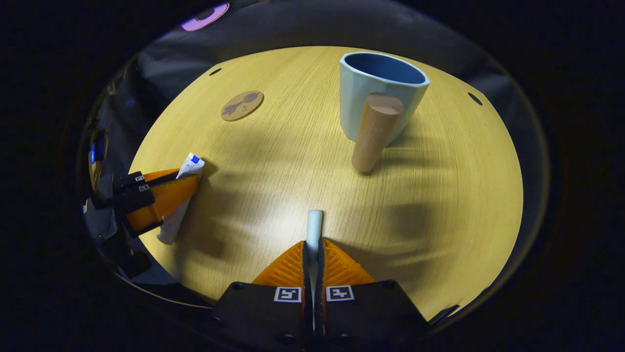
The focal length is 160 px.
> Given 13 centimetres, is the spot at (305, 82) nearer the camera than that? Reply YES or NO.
NO
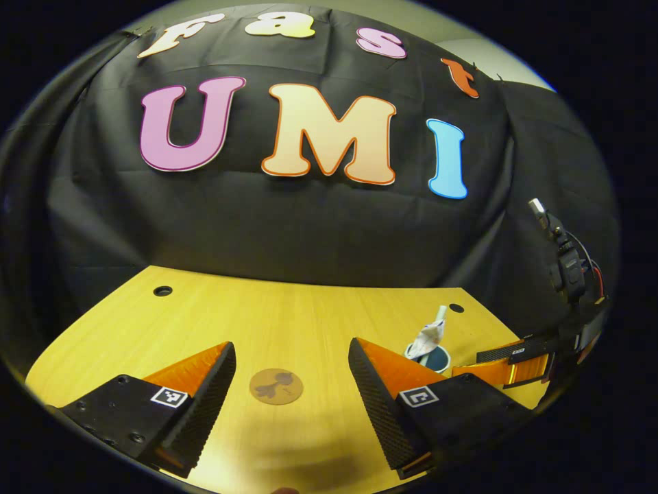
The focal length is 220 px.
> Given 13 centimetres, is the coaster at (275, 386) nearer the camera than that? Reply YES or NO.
NO
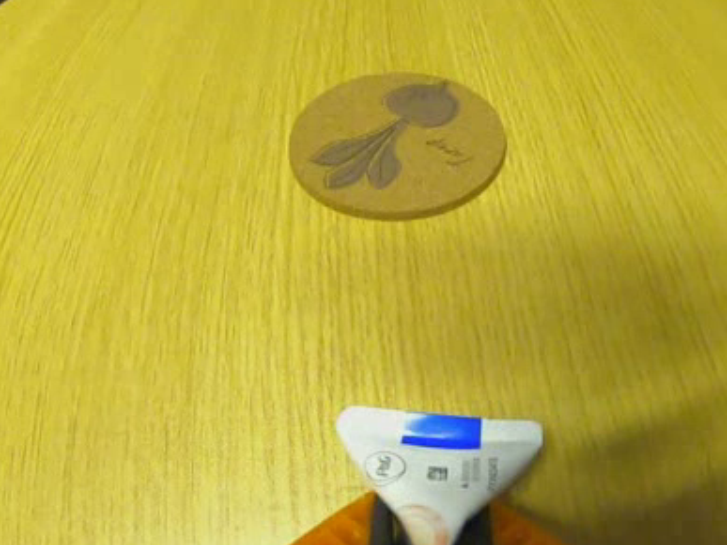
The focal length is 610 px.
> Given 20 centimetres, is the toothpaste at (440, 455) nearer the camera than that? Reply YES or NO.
YES
